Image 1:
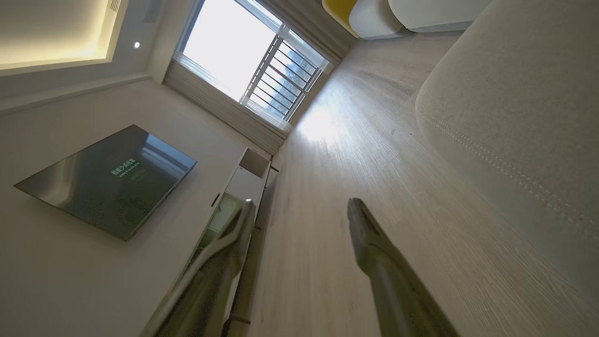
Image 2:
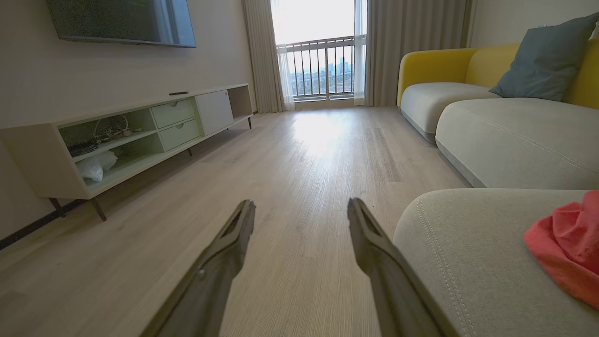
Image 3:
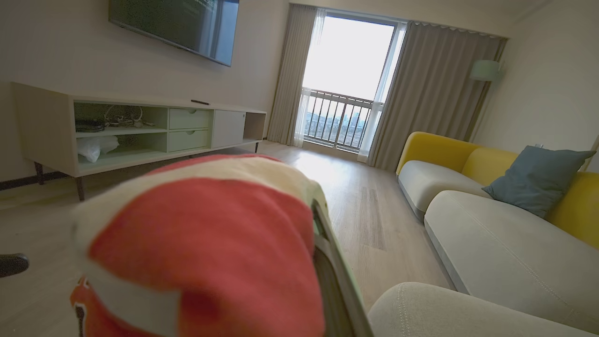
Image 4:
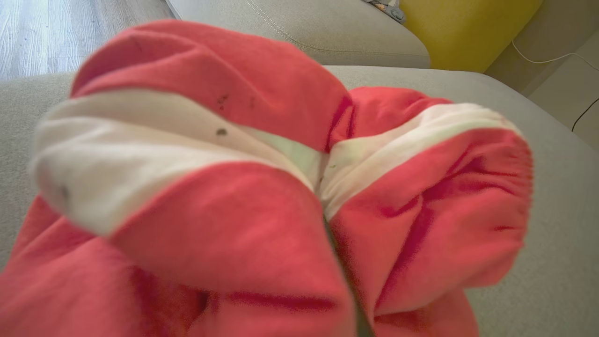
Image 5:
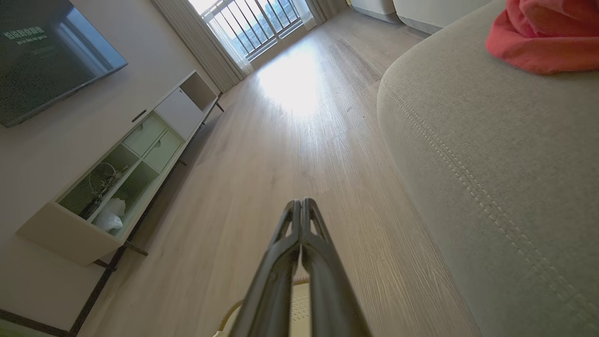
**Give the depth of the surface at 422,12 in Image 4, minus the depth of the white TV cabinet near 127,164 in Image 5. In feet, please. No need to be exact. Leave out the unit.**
-2

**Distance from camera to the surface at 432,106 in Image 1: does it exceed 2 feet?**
no

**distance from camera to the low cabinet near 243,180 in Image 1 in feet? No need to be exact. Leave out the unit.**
7

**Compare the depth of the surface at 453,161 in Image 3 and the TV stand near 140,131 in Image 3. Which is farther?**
surface at 453,161 in Image 3

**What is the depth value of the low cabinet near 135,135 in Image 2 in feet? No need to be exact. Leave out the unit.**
4

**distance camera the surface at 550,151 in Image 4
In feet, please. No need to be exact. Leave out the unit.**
1

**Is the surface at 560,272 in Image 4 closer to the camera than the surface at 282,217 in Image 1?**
yes

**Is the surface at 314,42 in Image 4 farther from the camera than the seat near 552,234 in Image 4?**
yes

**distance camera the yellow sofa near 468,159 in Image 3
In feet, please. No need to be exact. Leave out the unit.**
8

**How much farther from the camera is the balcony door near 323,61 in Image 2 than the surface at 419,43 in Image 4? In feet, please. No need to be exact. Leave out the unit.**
9

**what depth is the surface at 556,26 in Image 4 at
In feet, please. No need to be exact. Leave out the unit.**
2

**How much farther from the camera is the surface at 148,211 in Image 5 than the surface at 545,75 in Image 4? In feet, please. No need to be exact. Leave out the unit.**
3

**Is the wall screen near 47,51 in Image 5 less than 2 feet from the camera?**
no

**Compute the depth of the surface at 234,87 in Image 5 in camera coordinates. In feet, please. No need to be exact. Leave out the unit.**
11

